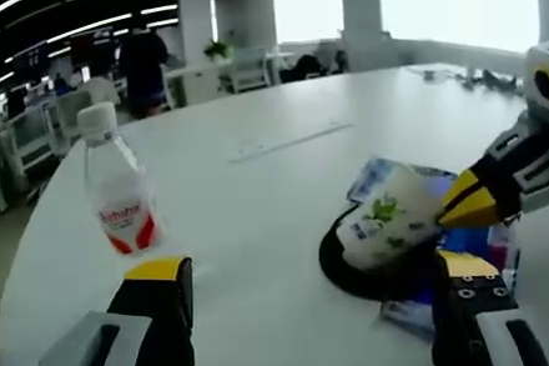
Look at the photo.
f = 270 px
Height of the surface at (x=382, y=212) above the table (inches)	2.7
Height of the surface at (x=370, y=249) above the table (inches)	1.8
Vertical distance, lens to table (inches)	7.9
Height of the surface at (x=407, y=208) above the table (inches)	3.0
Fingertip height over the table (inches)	4.1
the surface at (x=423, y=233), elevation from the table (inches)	2.3
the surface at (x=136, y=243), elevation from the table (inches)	3.0
